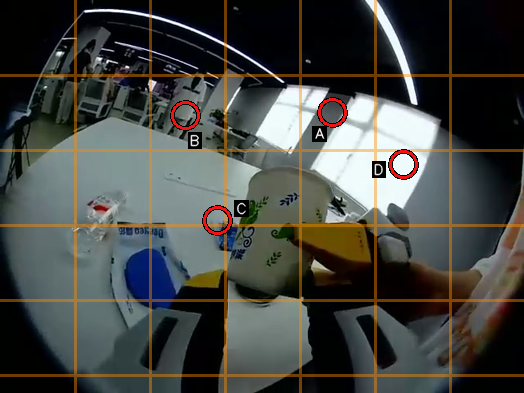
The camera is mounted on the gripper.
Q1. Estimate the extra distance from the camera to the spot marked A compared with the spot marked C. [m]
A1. about 2.50 meters

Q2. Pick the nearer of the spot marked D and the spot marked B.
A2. the spot marked D

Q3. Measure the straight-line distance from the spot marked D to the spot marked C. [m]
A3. about 2.49 meters

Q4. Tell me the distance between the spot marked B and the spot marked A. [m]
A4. about 2.68 meters

